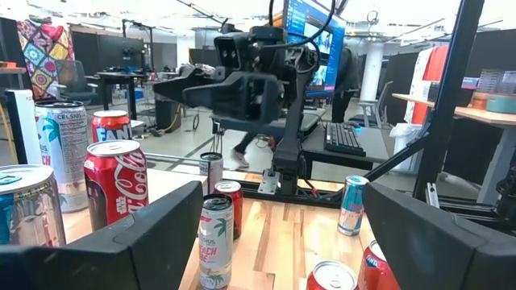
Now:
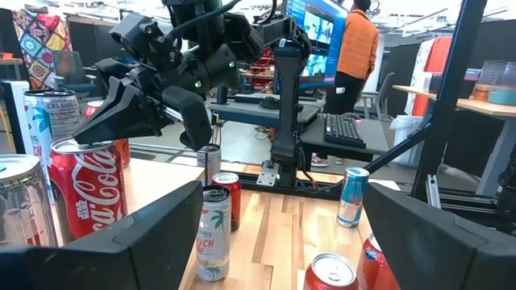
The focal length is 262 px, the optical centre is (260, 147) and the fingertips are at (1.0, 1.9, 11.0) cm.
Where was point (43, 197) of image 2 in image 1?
[55, 205]
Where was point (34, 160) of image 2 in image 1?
[47, 170]
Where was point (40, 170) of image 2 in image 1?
[53, 179]
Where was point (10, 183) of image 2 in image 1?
[28, 192]
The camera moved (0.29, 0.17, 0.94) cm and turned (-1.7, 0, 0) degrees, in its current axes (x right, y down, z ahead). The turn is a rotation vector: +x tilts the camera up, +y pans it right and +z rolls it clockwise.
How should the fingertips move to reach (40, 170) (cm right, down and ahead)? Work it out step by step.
Same point in image 1: (53, 179)
Lens distortion: small
Without the rotation = (53, 179) rotated by (1.7, 0, 0) degrees = (54, 171)
Parallax in x = 54 - 40 = 14 px
Pixels from centre = 54 - 260 = -206 px
Depth = (focal length * move right - pixels from centre * move ahead) / parallax = (262 * 0.29 - (-206) * 0.94) / 14 = (75.98 - (-193.64)) / 14 = 269.62 / 14 = 19.3 cm
Right of the camera ~ -16.4 cm
Down from the camera ~ 1.7 cm
From the fingertips = (right, down, depth) - fingertips = (-16.4, 1.7, 19.3) - (1.0, 1.9, 11.0) = (-17.4, -0.2, 8.3) cm
Between the fingers? no
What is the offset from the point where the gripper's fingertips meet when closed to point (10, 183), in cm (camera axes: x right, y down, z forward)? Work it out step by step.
Same point in image 1: (28, 192)
Lens distortion: small
Without the rotation = (28, 192) rotated by (1.7, 0, 0) degrees = (29, 184)
Parallax in x = 29 - 10 = 19 px
Pixels from centre = 29 - 260 = -231 px
Depth = (focal length * move right - pixels from centre * move ahead) / parallax = (262 * 0.29 - (-231) * 0.94) / 19 = (75.98 - (-217.14)) / 19 = 293.12 / 19 = 15.4 cm
Right of the camera ~ -14.9 cm
Down from the camera ~ 2.2 cm
From the fingertips = (right, down, depth) - fingertips = (-14.9, 2.2, 15.4) - (1.0, 1.9, 11.0) = (-15.9, 0.3, 4.4) cm
Between the fingers? no
